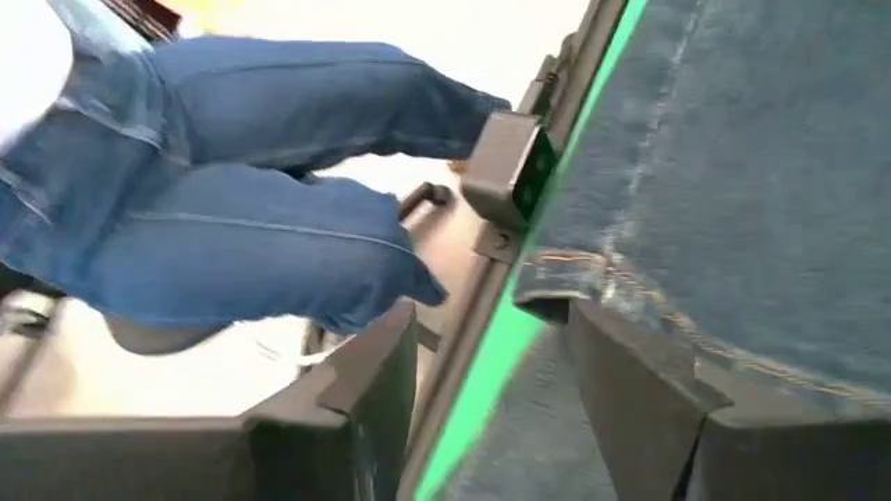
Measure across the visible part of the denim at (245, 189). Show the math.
Real size ≈ 38.8 cm
Edge pixels: (225, 324), (268, 40)
Size in pixels = √((268 − 225)² + (324 − 40)²) = 287 px
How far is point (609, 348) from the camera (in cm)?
8.2
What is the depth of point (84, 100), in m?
0.48
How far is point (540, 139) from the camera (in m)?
0.22
